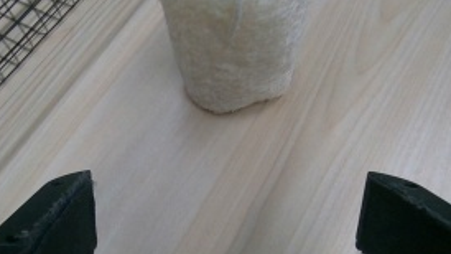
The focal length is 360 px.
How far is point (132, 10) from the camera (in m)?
0.228
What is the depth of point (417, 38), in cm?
20.8
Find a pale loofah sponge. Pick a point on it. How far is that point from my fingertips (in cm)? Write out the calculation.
Where the fingertips would meet: at (226, 193), depth: about 11.4 cm
Pale loofah sponge: at (236, 12), depth: about 12.5 cm
Ahead = object depth - fingertip depth = 12.5 - 11.4 = 1.1 cm
Right of the fingertips: about 0.4 cm
Down from the fingertips: about -6.3 cm
Total distance = sqrt(ahead^2 + right^2 + down^2) = sqrt(1.1^2 + 0.4^2 + (-6.3)^2) = 6.4 cm
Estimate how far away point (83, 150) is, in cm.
19.4
